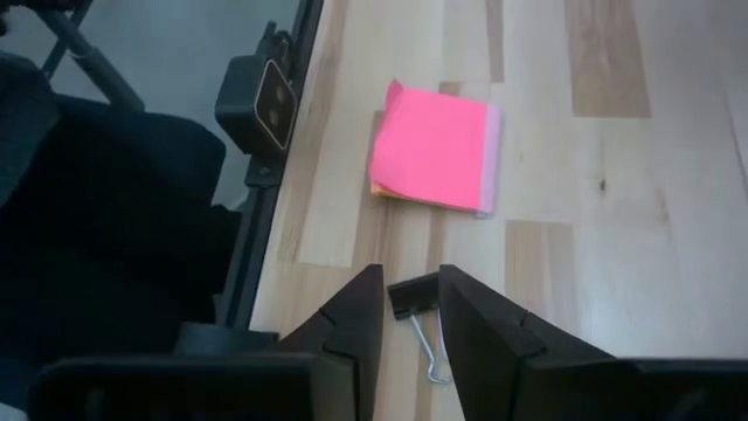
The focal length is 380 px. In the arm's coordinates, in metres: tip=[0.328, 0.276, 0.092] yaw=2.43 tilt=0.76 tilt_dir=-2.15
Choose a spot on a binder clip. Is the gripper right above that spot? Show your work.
Binder clip: pixel (414, 294)
Spot straight below the gripper: (419, 320)
Error right in the picture ~ -0.003 m
Error up in the picture ~ 0.014 m
Picture right, in the arm's axes = (cos(yaw), sin(yaw)) = (cos(2.43), sin(2.43)) = (-0.757, 0.653)
Picture up, in the arm's axes = (-sin(yaw), cos(yaw)) = (-0.653, -0.757)
Move = error right * picture right + error up * picture up = -0.003 * (-0.757, 0.653) + 0.014 * (-0.653, -0.757) = (-0.007, -0.013) m
Goal = tip + move = (0.328, 0.276) + (-0.007, -0.013) = (0.321, 0.263) m
Distance to move = sqrt((-0.007)**2 + (-0.013)**2) = 0.015 m
Lined up (within 0.02 m)? 0.015 < 0.02, so yes
